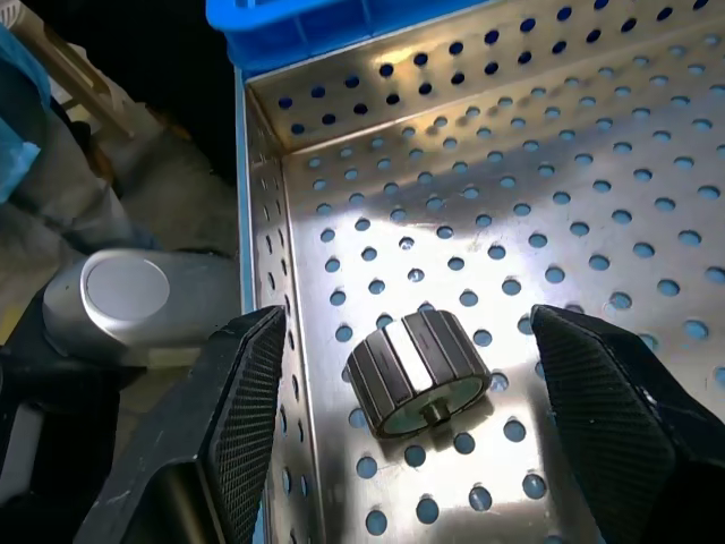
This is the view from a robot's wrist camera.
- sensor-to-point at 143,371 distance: 33.4 cm
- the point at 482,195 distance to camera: 16.4 cm
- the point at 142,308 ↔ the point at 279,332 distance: 25.9 cm
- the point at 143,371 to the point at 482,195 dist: 28.7 cm
